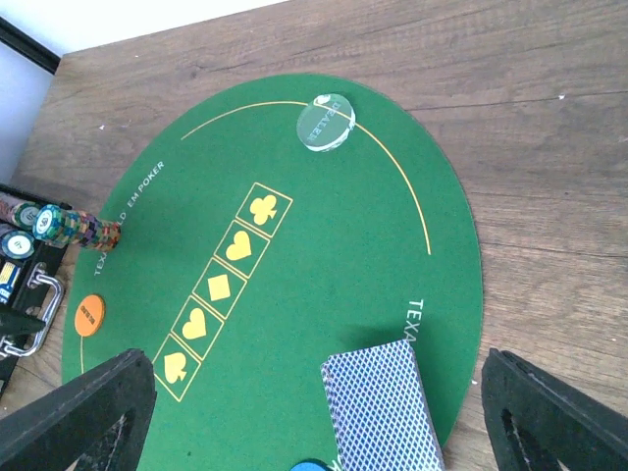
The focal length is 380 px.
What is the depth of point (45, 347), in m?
0.485
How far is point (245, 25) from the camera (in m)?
0.497
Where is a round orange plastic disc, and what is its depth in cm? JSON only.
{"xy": [90, 313], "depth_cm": 45.5}
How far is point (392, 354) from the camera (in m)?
0.265
